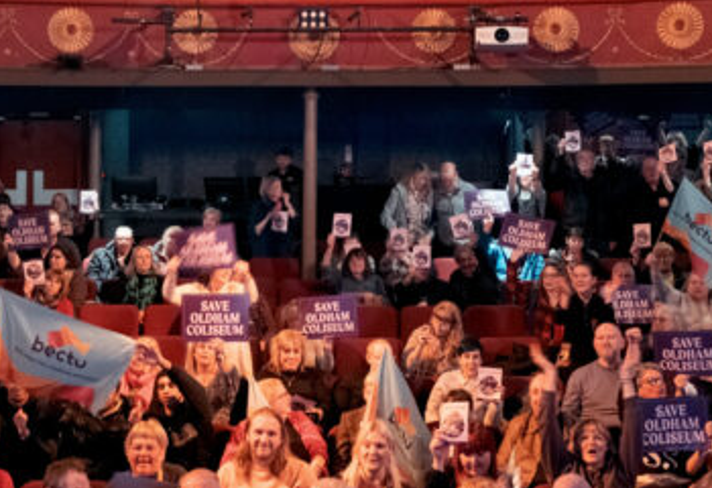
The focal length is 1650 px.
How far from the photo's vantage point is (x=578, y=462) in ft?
28.2

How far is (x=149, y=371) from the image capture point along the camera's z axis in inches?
378

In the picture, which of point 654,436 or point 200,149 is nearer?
point 654,436

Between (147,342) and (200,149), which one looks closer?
(147,342)

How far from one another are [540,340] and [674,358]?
232cm

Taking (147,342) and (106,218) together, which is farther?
(106,218)

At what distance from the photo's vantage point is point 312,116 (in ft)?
58.5

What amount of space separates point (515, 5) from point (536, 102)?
162cm

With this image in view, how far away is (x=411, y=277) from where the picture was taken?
14130 mm

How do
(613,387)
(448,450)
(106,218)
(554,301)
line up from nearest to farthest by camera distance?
1. (448,450)
2. (613,387)
3. (554,301)
4. (106,218)

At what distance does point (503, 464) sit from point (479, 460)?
132 centimetres

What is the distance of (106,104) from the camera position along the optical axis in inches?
734

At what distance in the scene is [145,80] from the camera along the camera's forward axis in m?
17.6

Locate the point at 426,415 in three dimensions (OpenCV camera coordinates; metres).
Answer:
(0.43, 1.05, 10.00)

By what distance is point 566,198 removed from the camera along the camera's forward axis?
641 inches

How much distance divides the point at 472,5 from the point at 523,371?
660 cm

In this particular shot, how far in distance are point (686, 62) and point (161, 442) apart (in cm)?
1079

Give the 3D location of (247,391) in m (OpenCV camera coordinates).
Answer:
(-0.69, 0.94, 10.43)

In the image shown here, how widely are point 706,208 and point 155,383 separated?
199 inches

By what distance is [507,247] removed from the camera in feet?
45.9

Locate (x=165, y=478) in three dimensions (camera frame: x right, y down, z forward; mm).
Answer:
(-955, 1179, 8215)

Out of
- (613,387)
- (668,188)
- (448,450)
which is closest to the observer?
(448,450)

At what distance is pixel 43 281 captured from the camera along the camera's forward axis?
42.1 feet
